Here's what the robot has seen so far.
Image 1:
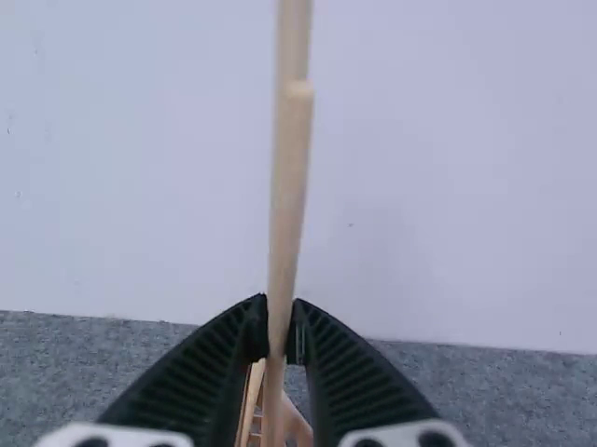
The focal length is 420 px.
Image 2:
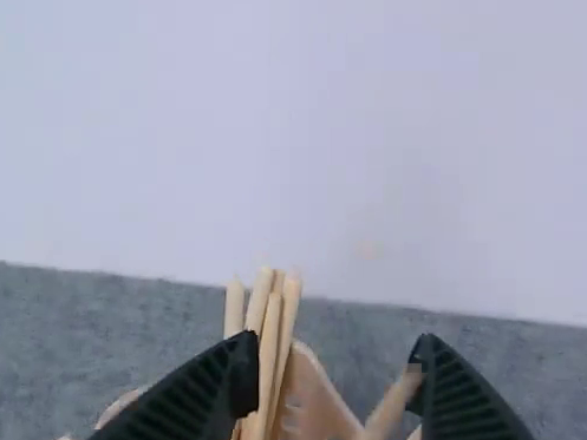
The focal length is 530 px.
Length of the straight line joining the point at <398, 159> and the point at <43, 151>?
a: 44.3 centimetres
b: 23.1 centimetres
b: 23.1 centimetres
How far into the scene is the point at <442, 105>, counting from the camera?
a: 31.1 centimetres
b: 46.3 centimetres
a: 31.1 centimetres
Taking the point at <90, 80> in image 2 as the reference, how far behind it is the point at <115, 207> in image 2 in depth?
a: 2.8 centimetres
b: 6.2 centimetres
b: 6.2 centimetres
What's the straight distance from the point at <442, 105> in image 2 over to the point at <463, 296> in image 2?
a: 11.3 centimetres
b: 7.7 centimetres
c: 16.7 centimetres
c: 16.7 centimetres
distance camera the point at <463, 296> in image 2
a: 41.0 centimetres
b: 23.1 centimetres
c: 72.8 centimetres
a: 41.0 centimetres
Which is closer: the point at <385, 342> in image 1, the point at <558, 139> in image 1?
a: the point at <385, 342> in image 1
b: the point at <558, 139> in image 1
b: the point at <558, 139> in image 1
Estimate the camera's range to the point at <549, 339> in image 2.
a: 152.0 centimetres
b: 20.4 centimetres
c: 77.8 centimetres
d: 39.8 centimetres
d: 39.8 centimetres
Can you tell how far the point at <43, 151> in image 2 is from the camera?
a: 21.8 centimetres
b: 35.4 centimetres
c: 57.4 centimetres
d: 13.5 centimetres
b: 35.4 centimetres
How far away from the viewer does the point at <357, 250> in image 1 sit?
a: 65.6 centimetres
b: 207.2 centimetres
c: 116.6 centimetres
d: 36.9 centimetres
d: 36.9 centimetres
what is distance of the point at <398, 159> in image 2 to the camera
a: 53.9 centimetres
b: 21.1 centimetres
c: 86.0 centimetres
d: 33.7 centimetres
d: 33.7 centimetres
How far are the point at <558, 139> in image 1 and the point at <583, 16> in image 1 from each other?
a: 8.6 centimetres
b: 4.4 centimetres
a: 8.6 centimetres
